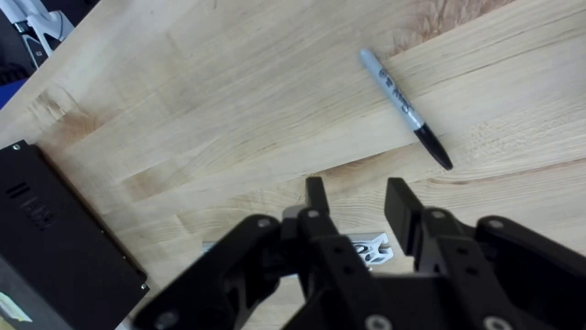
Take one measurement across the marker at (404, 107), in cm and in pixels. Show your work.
Physical size ≈ 14.0 cm
Endpoints: (360, 49), (450, 168)
Size in pixels = √((450 − 360)² + (168 − 49)²) = 149 px
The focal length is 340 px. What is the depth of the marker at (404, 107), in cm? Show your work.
Distance = focal length × physical size ÷ size in pixels = 340 × 14.0 ÷ 149 = 31.9 cm
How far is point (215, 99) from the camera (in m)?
0.388
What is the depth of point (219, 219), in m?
0.503
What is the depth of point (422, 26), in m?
0.273
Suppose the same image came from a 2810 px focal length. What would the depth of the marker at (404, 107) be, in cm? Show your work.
Distance = focal length × physical size ÷ size in pixels = 2810 × 14.0 ÷ 149 = 264.0 cm
